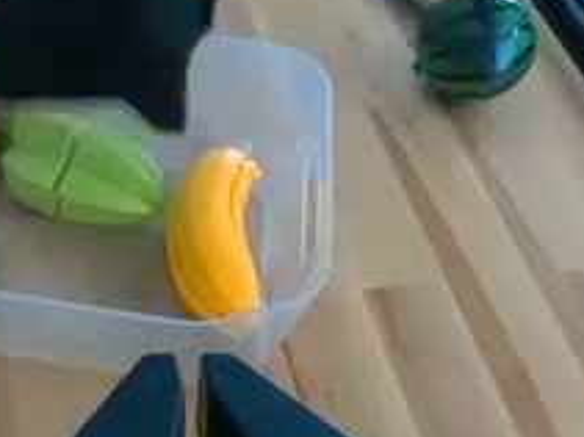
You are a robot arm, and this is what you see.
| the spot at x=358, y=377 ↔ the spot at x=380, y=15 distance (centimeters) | 25.9 |
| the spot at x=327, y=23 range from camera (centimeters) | 56.6 |
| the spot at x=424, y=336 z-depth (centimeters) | 43.9 |
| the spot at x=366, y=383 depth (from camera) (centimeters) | 41.6 |
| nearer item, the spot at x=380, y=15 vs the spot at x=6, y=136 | spot at x=6, y=136 |
